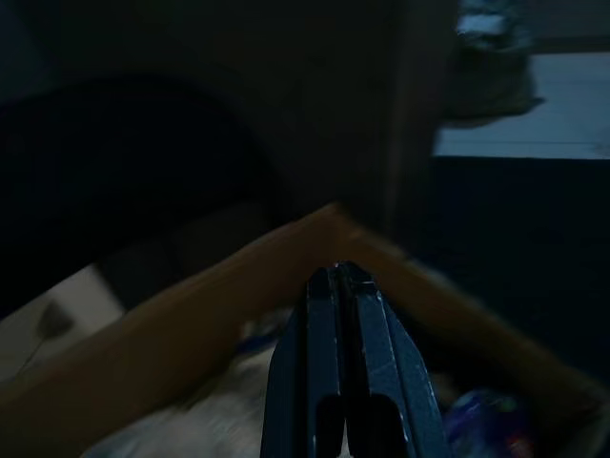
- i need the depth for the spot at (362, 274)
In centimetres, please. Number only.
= 9.4
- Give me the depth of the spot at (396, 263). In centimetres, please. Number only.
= 40.9
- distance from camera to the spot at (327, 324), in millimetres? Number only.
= 80
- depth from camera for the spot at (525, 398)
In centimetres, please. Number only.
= 34.3
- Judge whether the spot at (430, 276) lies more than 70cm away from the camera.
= No
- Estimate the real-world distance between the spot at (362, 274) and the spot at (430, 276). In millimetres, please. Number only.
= 313
